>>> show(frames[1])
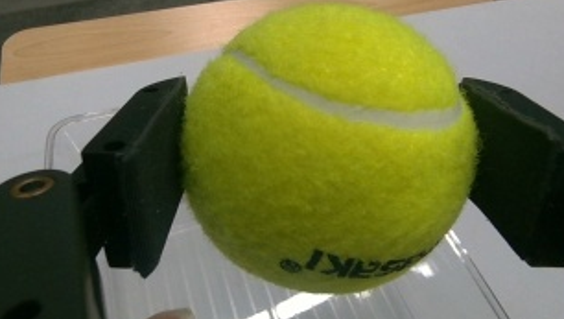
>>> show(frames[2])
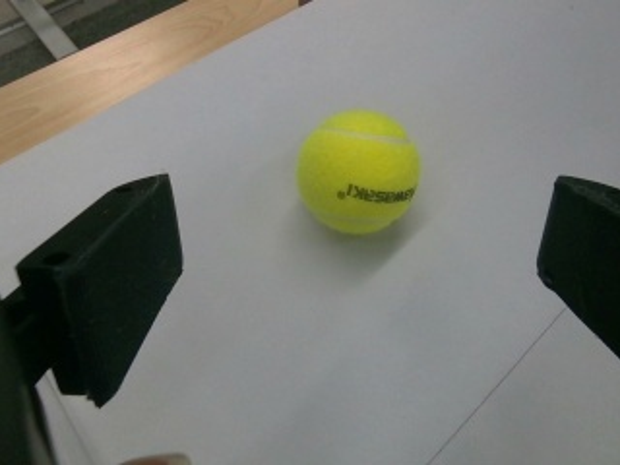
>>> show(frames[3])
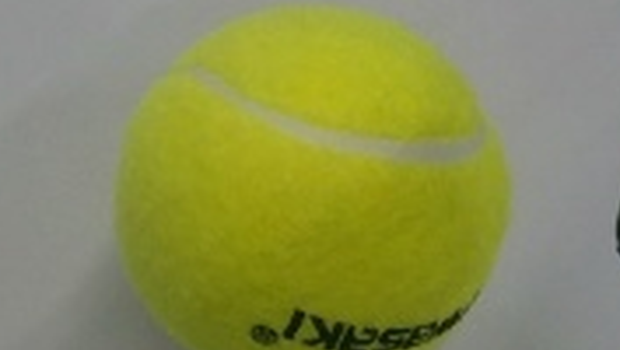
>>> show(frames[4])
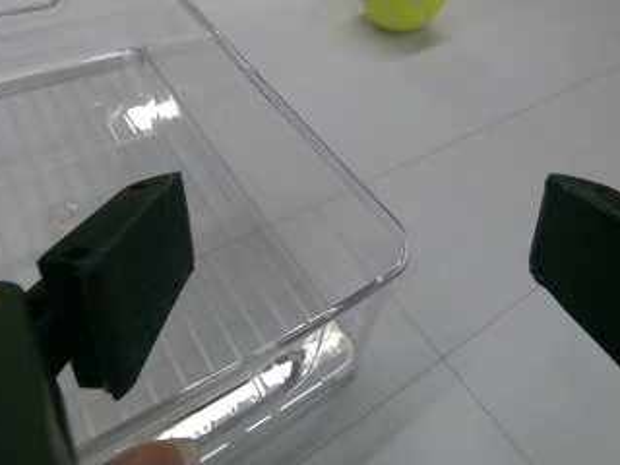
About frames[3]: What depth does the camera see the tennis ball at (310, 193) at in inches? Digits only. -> 4.1
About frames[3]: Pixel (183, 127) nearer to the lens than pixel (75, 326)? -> yes
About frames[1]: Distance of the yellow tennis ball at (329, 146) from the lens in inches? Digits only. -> 3.0
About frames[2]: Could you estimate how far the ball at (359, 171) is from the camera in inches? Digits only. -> 7.9
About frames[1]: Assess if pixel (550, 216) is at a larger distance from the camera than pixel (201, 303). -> no
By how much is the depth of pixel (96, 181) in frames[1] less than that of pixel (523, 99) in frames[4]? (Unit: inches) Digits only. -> 7.8
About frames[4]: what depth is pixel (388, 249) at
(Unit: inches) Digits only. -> 7.7
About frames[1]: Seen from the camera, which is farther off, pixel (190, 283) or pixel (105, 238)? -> pixel (190, 283)
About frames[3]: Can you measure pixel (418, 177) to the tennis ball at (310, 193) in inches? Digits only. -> 0.6
